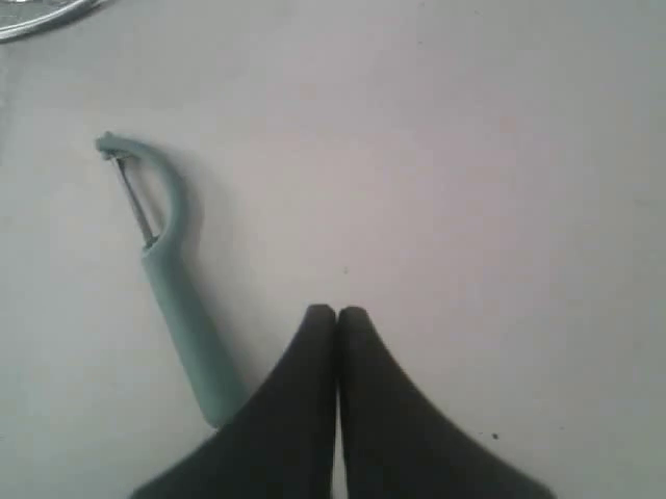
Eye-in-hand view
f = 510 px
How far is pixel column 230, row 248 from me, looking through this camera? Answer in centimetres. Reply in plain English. Looking through the camera, pixel column 230, row 248 is about 26.3 centimetres away.
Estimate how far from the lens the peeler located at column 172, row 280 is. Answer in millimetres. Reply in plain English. In camera coordinates, the peeler located at column 172, row 280 has a depth of 259 millimetres.
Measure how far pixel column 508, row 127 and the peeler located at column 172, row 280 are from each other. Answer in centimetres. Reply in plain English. The actual distance between pixel column 508, row 127 and the peeler located at column 172, row 280 is close to 18.3 centimetres.
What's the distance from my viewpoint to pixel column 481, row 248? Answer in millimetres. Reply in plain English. The depth of pixel column 481, row 248 is 252 millimetres.
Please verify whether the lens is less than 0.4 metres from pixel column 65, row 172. Yes
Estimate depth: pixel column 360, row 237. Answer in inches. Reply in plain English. From the viewpoint of this photo, pixel column 360, row 237 is 10.1 inches away.
